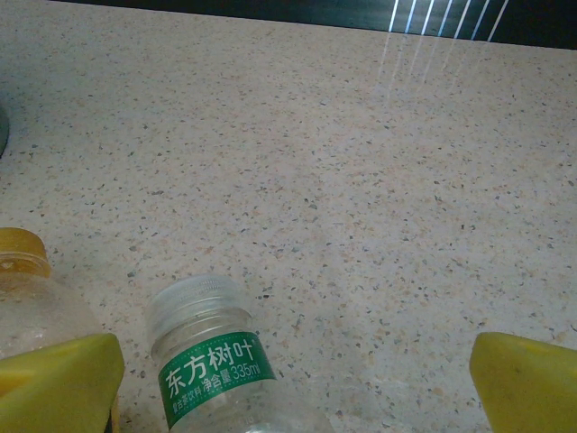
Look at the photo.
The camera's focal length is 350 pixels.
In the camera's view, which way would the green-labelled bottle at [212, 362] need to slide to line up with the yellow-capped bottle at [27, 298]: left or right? left
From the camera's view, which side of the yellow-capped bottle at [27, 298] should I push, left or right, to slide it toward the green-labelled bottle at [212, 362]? left
